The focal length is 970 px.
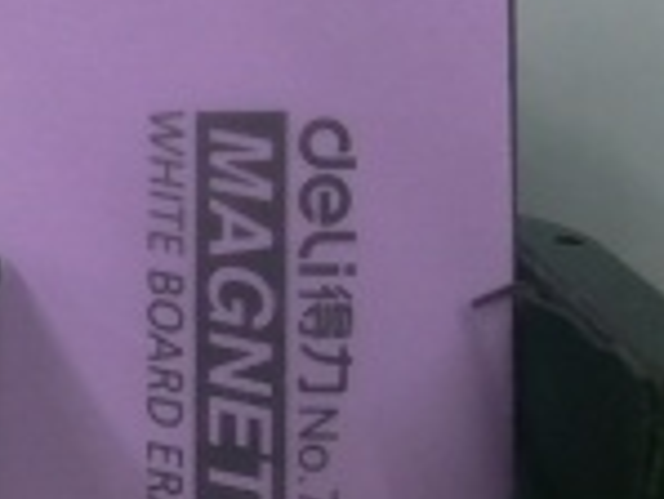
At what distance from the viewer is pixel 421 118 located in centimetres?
9.0

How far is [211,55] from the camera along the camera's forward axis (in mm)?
89

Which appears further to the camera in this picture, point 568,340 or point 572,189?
point 572,189

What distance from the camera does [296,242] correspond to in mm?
90

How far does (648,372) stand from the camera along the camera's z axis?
76 mm

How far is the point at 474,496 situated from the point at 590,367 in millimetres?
18

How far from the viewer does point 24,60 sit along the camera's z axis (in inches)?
3.45

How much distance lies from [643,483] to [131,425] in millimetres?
43

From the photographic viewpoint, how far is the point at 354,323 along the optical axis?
9.0 centimetres

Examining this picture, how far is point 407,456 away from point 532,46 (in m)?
0.079

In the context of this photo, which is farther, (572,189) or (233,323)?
(572,189)

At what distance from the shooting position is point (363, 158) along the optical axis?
0.296 feet

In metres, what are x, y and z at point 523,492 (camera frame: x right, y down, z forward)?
(0.017, 0.022, 0.092)

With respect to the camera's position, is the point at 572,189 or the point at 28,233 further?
the point at 572,189

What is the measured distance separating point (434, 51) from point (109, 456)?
1.88 inches

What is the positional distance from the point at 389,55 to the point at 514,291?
0.079 ft

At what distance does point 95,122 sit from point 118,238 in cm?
1.1

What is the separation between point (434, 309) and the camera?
0.091 metres

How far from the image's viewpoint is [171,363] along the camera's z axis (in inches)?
3.51

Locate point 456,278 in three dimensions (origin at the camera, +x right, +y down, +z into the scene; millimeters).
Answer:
(11, 3, 91)

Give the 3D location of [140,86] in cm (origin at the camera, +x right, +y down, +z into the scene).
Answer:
(-1.8, -1.5, 8.8)
